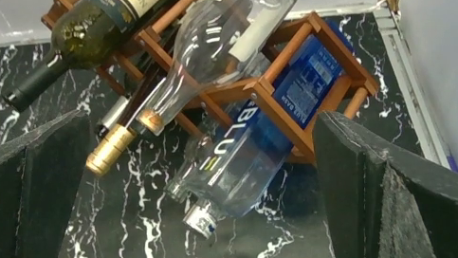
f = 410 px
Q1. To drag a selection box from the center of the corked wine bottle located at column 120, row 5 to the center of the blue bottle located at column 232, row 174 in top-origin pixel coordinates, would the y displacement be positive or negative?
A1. positive

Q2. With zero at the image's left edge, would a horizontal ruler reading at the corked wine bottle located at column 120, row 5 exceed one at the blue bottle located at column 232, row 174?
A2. no

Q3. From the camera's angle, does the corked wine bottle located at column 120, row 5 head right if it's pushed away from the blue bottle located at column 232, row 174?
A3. no

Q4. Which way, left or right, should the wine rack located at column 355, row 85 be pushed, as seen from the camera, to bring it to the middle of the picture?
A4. left

